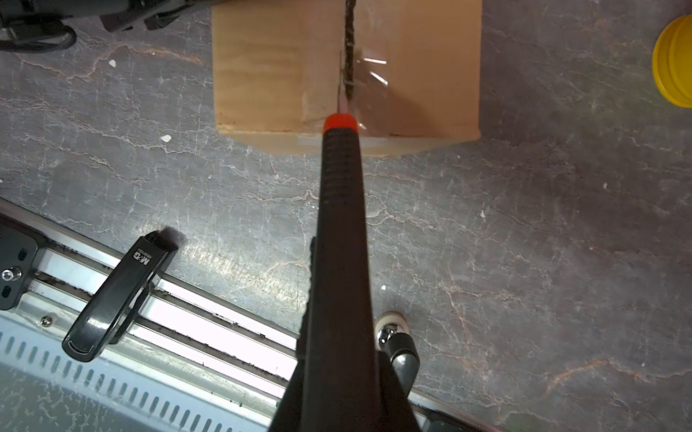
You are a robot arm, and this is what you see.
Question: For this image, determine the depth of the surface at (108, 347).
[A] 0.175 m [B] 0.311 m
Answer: B

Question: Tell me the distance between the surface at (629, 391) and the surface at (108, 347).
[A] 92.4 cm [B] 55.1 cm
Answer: B

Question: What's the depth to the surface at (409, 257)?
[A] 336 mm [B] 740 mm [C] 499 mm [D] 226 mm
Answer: A

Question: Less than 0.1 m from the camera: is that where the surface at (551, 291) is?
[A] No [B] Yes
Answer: A

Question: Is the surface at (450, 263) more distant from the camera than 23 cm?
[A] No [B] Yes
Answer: B

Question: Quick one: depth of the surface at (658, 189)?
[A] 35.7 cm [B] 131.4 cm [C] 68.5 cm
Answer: A

